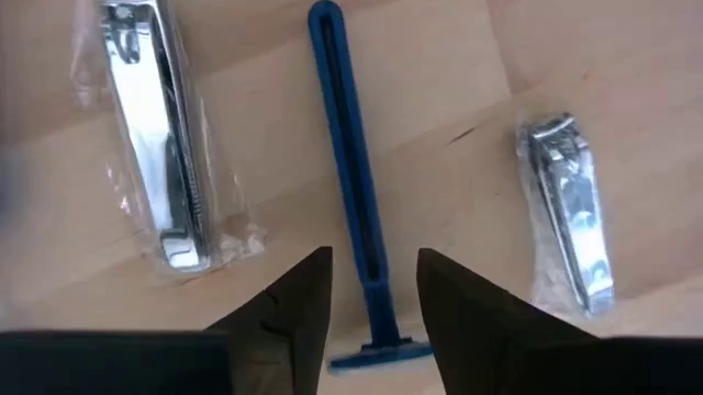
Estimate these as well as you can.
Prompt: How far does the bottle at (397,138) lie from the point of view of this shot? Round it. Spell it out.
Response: Not found.

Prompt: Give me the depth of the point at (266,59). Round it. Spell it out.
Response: Eleven centimetres.

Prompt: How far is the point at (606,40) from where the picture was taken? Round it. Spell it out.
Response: Twelve centimetres.

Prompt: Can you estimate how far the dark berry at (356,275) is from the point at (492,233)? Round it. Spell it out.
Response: Not in frame.

